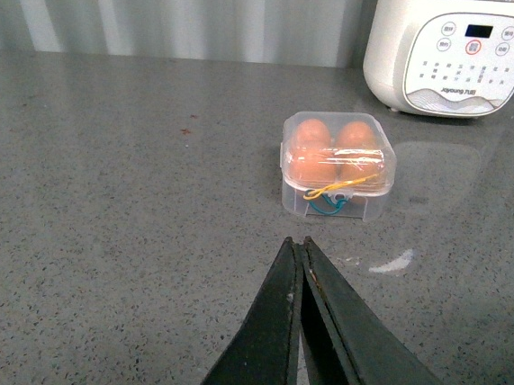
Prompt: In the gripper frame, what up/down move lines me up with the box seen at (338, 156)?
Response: The gripper should go 3 inches down.

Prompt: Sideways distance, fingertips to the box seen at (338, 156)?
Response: Best guess: 2 inches to the right.

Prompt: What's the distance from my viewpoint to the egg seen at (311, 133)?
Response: It's about 13 inches away.

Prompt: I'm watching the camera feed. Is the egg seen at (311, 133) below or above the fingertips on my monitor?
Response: The egg seen at (311, 133) appears above the fingertips in the image.

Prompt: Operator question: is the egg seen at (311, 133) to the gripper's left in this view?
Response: no

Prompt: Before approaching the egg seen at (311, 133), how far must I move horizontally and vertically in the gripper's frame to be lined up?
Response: Shift 2 inches to the right and 3 inches down.

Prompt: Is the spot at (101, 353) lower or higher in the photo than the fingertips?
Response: In the photo, the spot at (101, 353) appears lower than the fingertips.

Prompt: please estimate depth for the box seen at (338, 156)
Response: It's 12 inches away.

